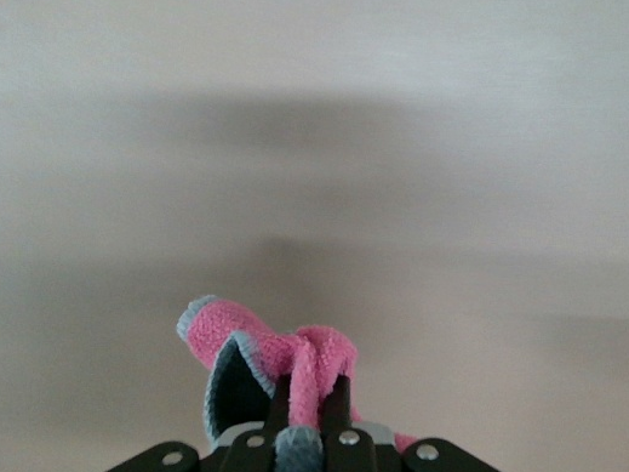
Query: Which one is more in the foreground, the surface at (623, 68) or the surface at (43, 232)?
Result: surface at (623, 68)
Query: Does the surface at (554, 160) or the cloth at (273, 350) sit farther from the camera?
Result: surface at (554, 160)
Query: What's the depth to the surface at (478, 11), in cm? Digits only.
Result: 26.1
